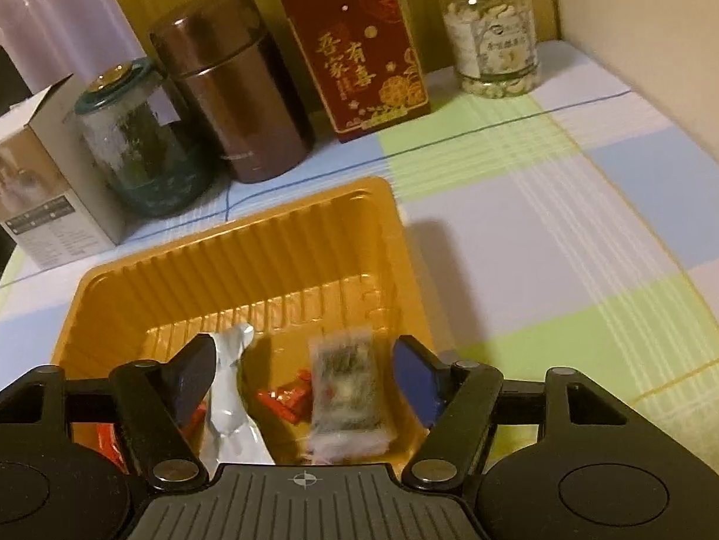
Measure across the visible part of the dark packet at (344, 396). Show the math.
Actual size ≈ 4.1 cm
Endpoints: (312, 403), (383, 388)
Apparent size = √((383 − 312)² + (403 − 388)²) = 73 px
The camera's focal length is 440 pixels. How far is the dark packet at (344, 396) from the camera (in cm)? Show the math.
Distance from the camera = focal length × actual size / apparent size = 440 × 4.1 / 73 = 24.7 cm
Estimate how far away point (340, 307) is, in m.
0.313
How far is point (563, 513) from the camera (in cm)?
4.3
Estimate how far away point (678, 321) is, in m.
0.200
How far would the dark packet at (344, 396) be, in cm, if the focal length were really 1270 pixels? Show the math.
Distance from the camera = focal length × actual size / apparent size = 1270 × 4.1 / 73 = 71.3 cm
